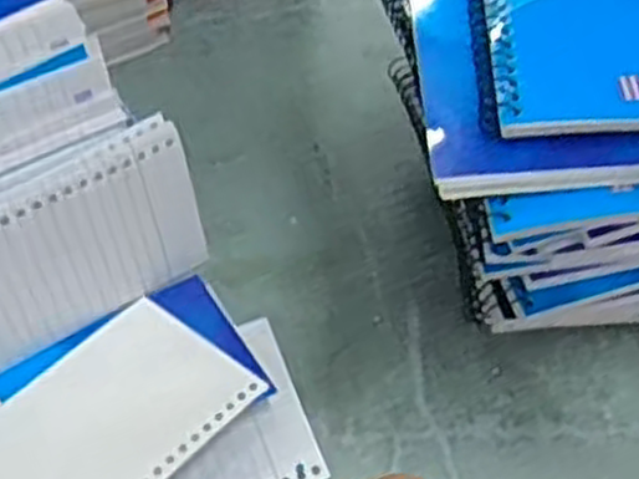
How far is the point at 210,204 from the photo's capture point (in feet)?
1.53

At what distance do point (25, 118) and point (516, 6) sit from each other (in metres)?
0.19

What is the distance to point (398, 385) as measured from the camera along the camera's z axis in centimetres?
41.4

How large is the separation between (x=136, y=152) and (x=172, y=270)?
0.220 ft

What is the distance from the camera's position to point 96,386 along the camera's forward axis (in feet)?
1.34

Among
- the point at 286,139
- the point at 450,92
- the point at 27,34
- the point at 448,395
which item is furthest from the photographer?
the point at 286,139

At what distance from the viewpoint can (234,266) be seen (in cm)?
44.7

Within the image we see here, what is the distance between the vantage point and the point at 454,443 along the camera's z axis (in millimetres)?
399

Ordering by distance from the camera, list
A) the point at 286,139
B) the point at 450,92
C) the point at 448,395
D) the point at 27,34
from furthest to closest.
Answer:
the point at 286,139, the point at 448,395, the point at 27,34, the point at 450,92

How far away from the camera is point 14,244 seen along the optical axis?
1.240ft

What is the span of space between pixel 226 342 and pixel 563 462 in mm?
151

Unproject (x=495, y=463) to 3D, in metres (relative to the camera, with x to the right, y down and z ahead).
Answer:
(0.073, 0.092, 0.394)

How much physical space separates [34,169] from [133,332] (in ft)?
0.28

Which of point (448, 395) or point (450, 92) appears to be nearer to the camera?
point (450, 92)

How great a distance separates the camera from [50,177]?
379 millimetres

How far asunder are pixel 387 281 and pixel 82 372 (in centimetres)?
13.9

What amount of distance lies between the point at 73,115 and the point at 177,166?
46 millimetres

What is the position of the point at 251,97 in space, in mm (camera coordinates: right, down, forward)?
(-36, -76, 513)

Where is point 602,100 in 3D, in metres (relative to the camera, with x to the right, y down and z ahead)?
(0.093, -0.046, 0.307)

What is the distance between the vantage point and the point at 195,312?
0.43m

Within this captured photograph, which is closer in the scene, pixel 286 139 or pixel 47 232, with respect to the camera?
pixel 47 232

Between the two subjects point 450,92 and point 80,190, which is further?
point 80,190

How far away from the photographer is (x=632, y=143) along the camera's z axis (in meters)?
0.31
